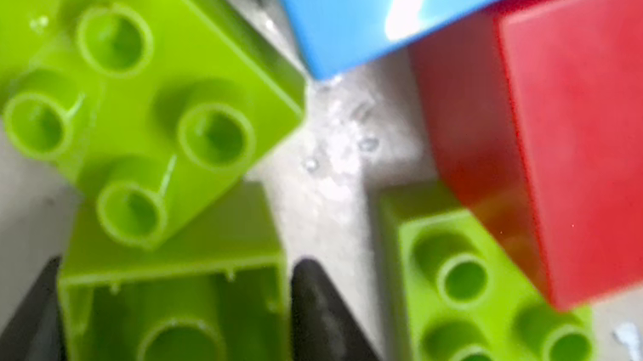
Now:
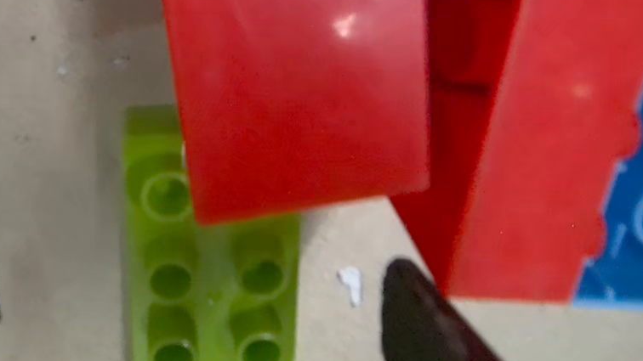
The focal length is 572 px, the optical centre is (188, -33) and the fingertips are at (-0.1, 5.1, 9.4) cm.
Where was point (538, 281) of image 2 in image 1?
out of view
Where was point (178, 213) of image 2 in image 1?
[474, 296]
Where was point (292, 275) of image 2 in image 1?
[593, 344]
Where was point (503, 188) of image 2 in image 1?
out of view
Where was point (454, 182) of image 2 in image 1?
out of view
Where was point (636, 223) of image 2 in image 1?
out of view
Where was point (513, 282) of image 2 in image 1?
out of view
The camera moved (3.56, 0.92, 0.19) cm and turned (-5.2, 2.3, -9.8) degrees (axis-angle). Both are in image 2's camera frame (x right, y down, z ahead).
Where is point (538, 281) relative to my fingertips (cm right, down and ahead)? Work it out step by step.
Match in image 1: out of view, so can't triangulate
Depth by eye ≈ 8.2 cm
Right of the camera ≈ 5.0 cm
Down from the camera ≈ 4.2 cm
Offset = (right, down, depth) − fingertips = (5.0, 4.2, 8.2) − (-0.1, 5.1, 9.4) = (5.1, -0.9, -1.2) cm
Between the fingers? no
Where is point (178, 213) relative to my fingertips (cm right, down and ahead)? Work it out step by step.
Match in image 1: (474, 296)
Lens distortion: small
With the camera's turn undone = (474, 296) rotated by (5.2, -2.3, 9.8) degrees = (381, 264)
Shift in x = 381 − 178 = 203 px
Pixels from centre = 381 − 188 = 193 px
Depth = (focal length × move right − pixels from centre × move ahead) ÷ shift = (572 × 3.56 − 193 × 0.19) ÷ 203 = (2036.32 − 36.67) ÷ 203 = 1999.65 ÷ 203 = 9.9 cm
Right of the camera ≈ -0.2 cm
Down from the camera ≈ 4.0 cm
Offset = (right, down, depth) − fingertips = (-0.2, 4.0, 9.9) − (-0.1, 5.1, 9.4) = (-0.1, -1.1, 0.5) cm
Between the fingers? maybe
